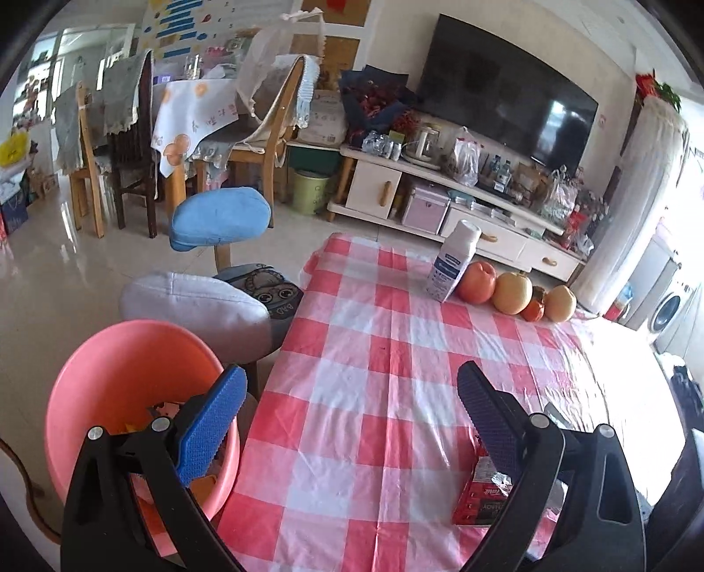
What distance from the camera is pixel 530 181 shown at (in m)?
1.376

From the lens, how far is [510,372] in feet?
1.147

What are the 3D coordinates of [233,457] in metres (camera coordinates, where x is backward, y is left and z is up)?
(-0.163, 0.091, -0.127)

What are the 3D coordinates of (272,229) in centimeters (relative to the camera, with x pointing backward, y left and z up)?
(-138.0, 43.3, 32.7)

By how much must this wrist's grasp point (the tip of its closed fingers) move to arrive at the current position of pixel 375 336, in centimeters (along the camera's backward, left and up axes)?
(-22.2, -2.9, -2.5)

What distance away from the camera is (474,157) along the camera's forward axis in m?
1.241

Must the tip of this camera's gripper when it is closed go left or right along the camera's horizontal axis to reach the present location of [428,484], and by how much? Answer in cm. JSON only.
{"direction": "right", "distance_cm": 7.4}

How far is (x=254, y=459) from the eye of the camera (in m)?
0.198

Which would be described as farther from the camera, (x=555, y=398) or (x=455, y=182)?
(x=455, y=182)

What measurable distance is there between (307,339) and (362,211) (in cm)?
127.1

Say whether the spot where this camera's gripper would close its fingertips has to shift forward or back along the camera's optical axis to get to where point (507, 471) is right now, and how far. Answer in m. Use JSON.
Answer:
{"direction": "back", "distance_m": 0.071}

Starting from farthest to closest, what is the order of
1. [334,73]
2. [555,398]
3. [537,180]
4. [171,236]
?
[537,180]
[334,73]
[171,236]
[555,398]

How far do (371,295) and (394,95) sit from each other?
1343 millimetres

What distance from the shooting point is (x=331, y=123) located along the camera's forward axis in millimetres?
1319

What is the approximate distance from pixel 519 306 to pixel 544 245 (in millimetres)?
1398

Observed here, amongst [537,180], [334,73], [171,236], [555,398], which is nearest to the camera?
[555,398]

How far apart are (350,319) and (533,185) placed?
67.05 inches

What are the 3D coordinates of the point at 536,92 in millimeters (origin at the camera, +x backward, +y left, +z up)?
(-1046, -1143, 1245)

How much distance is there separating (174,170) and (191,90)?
375mm

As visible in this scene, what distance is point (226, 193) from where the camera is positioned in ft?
1.852

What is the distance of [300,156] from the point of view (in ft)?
4.580

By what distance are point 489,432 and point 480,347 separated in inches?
13.27

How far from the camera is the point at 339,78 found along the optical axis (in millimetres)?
1129

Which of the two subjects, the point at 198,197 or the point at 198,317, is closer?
the point at 198,317

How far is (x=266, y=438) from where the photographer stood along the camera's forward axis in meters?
0.217

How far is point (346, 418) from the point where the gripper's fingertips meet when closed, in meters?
0.156

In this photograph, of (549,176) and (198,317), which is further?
(549,176)
